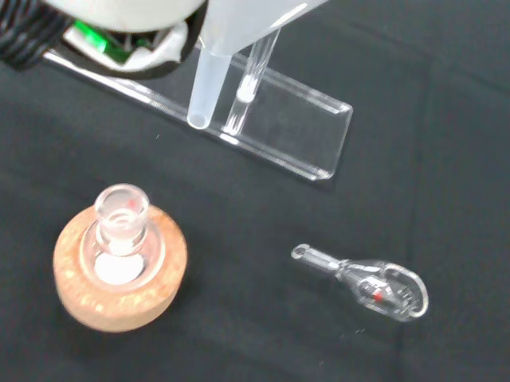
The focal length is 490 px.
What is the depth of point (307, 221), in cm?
39.5
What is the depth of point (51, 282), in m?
0.31
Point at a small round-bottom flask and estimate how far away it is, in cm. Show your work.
Pixel: (119, 256)
Edge pixels: (70, 312), (167, 216)
Apparent size = sqrt((167 - 70)**2 + (312 - 216)**2) = 136 px
True size ~ 8.3 cm
Depth = focal length * true size / apparent size = 490 * 8.3 / 136 = 29.9 cm
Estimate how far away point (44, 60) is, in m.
0.41
